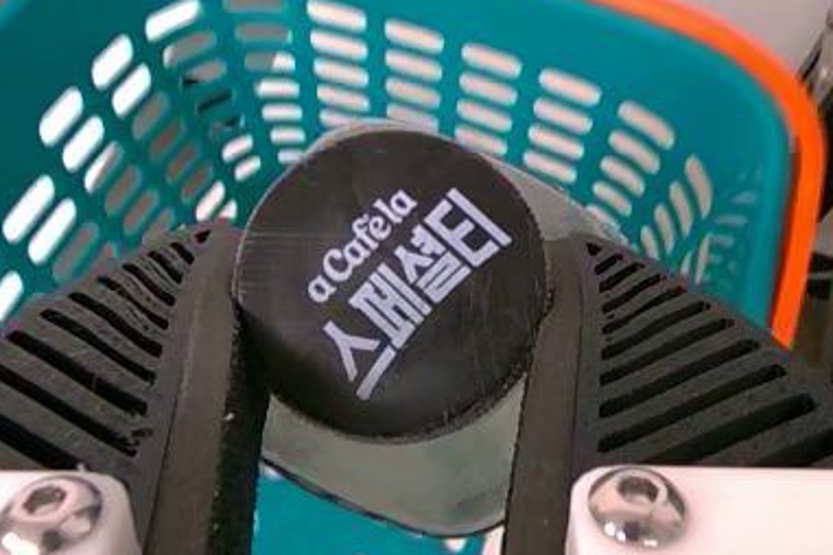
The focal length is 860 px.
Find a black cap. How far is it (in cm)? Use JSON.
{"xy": [392, 280], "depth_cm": 10.4}
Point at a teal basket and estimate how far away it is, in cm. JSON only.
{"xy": [178, 44], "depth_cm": 35.7}
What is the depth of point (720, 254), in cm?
27.4
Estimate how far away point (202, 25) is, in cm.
35.9
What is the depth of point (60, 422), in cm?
8.3
